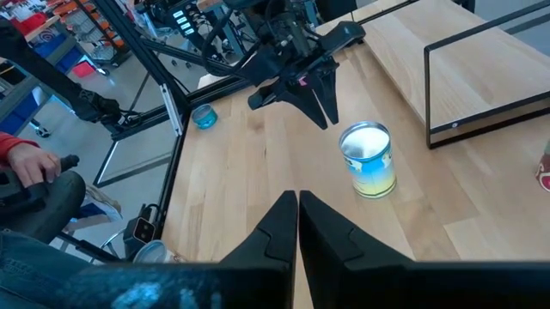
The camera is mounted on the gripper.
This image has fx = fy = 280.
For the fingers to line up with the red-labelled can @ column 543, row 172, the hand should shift 315 millimetres right.
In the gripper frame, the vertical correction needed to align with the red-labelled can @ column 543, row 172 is 85 millimetres down.
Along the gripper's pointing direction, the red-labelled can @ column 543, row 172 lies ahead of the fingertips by 209 millimetres.
